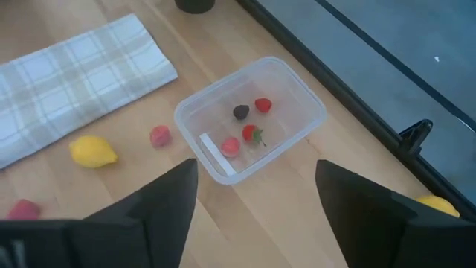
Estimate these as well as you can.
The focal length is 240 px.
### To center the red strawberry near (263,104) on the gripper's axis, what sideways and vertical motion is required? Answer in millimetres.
Go 30 millimetres right and 37 millimetres down.

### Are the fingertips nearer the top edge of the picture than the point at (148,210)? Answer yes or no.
Yes.

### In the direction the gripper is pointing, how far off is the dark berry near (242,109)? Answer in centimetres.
About 27.7 centimetres.

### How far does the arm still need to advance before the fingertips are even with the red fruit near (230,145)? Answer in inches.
Approximately 9.5 inches.

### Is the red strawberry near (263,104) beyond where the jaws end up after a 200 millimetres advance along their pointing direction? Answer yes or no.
yes

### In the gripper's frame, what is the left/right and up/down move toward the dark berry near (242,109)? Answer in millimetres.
Move the gripper 5 millimetres left and 42 millimetres down.

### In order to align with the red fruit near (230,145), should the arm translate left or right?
The answer is left.

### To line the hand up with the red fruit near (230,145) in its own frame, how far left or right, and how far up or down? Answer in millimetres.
In the gripper's frame, pointing the fingers straight at the red fruit near (230,145) calls for a shift of 22 millimetres left and 89 millimetres down.

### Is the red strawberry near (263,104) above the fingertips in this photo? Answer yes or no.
Yes.

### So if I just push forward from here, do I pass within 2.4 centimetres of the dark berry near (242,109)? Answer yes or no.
no

